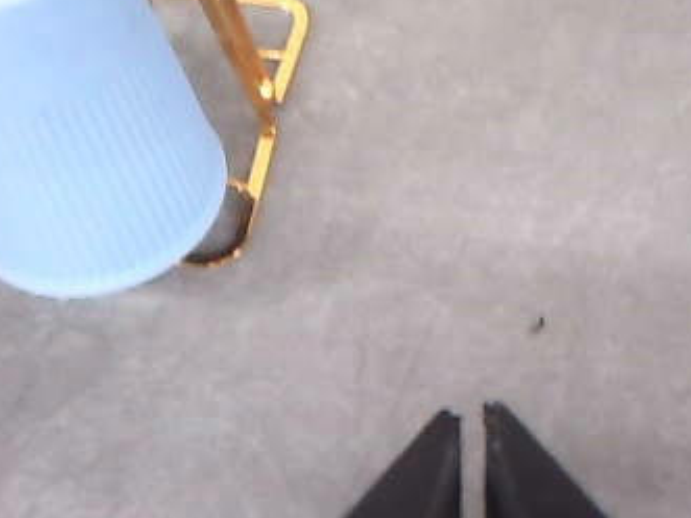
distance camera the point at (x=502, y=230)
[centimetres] 34.2 cm.
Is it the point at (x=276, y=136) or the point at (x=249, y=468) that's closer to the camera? The point at (x=249, y=468).
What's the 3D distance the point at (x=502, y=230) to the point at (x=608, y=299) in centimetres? 4.7 cm.
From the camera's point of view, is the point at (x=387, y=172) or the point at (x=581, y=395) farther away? The point at (x=387, y=172).
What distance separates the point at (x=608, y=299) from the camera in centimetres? 32.3 cm.
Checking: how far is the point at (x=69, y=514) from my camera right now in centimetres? 31.9 cm.
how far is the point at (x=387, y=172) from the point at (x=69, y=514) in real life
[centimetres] 15.9 cm.
